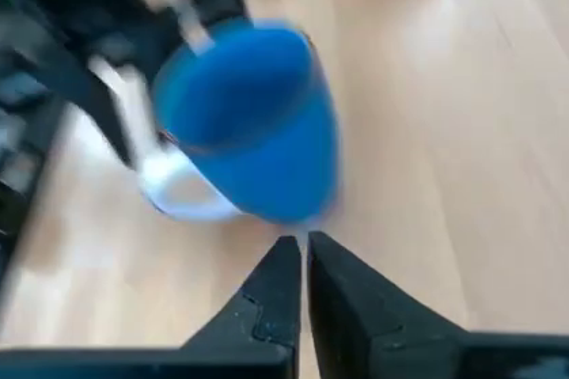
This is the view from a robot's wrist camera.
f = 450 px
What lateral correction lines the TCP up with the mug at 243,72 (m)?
0.016 meters left
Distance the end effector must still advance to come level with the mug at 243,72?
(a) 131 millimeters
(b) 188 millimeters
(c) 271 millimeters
(a) 131 millimeters
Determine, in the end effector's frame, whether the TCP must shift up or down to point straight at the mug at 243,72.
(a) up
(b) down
(a) up
